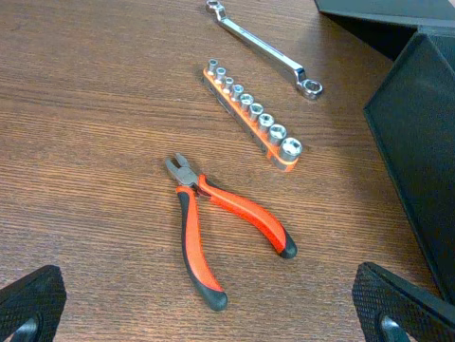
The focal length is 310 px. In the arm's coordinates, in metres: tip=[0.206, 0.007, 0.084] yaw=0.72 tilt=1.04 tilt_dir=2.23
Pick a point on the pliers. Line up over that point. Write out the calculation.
Pliers: pixel (194, 186)
Going straight down, the gripper lands at: (190, 323)
Gap right in the image ≈ -0.001 m
Gap up in the image ≈ 0.086 m
Image right, in the arm's axes = (cos(yaw), sin(yaw)) = (cos(0.72), sin(0.72)) = (0.752, 0.659)
Image up, in the arm's axes = (-sin(yaw), cos(yaw)) = (-0.659, 0.752)
Move = gap right * image right + gap up * image up = -0.001 * (0.752, 0.659) + 0.086 * (-0.659, 0.752) = (-0.057, 0.064) m
New position = tip + move = (0.206, 0.007) + (-0.057, 0.064) = (0.149, 0.071) m
Length of the move = sqrt((-0.057)^2 + 0.064^2) = 0.086 m
Already lined up (within 0.02 m)? 0.086 >= 0.02, so no
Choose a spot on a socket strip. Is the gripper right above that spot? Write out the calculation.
Socket strip: pixel (281, 147)
Going straight down, the gripper lands at: (190, 323)
Gap right in the image ≈ 0.062 m
Gap up in the image ≈ 0.119 m
Image right, in the arm's axes = (cos(yaw), sin(yaw)) = (cos(0.72), sin(0.72)) = (0.752, 0.659)
Image up, in the arm's axes = (-sin(yaw), cos(yaw)) = (-0.659, 0.752)
Move = gap right * image right + gap up * image up = 0.062 * (0.752, 0.659) + 0.119 * (-0.659, 0.752) = (-0.032, 0.130) m
New position = tip + move = (0.206, 0.007) + (-0.032, 0.130) = (0.174, 0.137) m
Length of the move = sqrt((-0.032)^2 + 0.130^2) = 0.134 m
Lined up (within 0.02 m)? 0.134 >= 0.02, so no
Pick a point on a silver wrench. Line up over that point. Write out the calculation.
Silver wrench: pixel (308, 85)
Going straight down, the gripper lands at: (190, 323)
Gap right in the image ≈ 0.101 m
Gap up in the image ≈ 0.204 m
Image right, in the arm's axes = (cos(yaw), sin(yaw)) = (cos(0.72), sin(0.72)) = (0.752, 0.659)
Image up, in the arm's axes = (-sin(yaw), cos(yaw)) = (-0.659, 0.752)
Move = gap right * image right + gap up * image up = 0.101 * (0.752, 0.659) + 0.204 * (-0.659, 0.752) = (-0.058, 0.220) m
New position = tip + move = (0.206, 0.007) + (-0.058, 0.220) = (0.148, 0.227) m
Length of the move = sqrt((-0.058)^2 + 0.220^2) = 0.228 m
Already lined up (within 0.02 m)? 0.228 >= 0.02, so no
